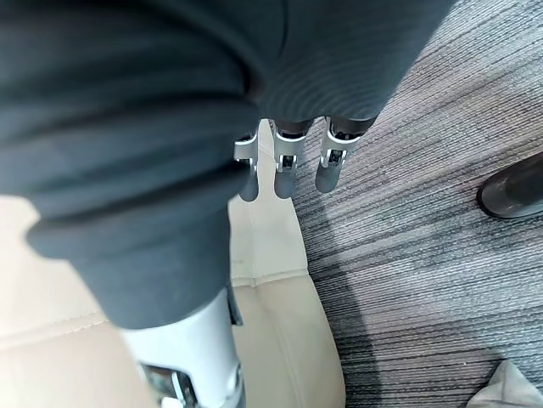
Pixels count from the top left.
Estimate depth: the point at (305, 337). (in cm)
30.1 centimetres

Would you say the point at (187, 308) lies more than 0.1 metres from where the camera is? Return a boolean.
False

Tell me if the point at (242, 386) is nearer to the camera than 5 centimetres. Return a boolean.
False

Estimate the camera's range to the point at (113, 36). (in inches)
1.4 inches

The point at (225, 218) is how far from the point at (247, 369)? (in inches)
7.4 inches

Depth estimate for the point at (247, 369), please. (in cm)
20.9 centimetres

